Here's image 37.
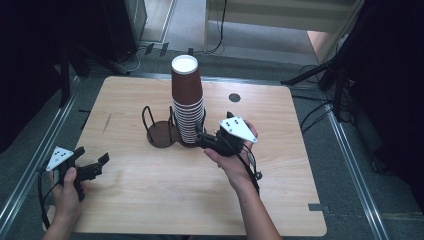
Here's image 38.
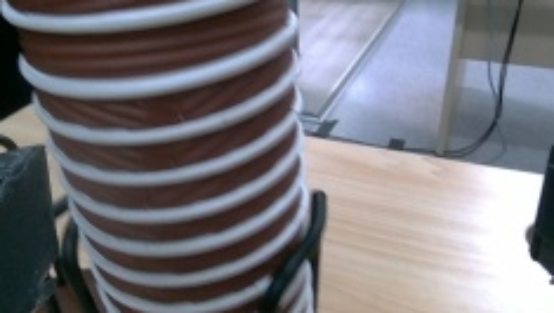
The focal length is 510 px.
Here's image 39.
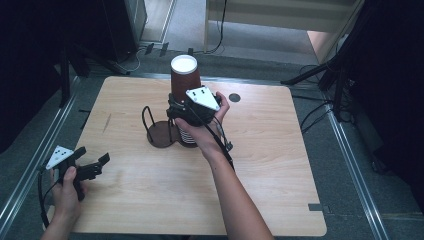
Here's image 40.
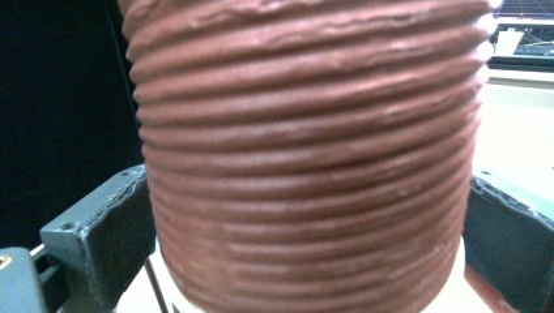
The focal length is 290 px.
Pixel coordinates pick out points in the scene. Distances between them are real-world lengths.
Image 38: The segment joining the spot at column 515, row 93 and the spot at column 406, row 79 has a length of 1.4 ft.
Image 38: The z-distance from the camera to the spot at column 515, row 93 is 6.6 ft.
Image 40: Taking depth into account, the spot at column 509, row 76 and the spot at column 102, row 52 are 5.1 ft apart.
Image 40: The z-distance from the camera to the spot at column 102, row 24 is 3.2 ft.
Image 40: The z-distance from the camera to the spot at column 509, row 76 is 3.7 ft.
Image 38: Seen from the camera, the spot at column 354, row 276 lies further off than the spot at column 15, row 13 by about 0.7 ft.
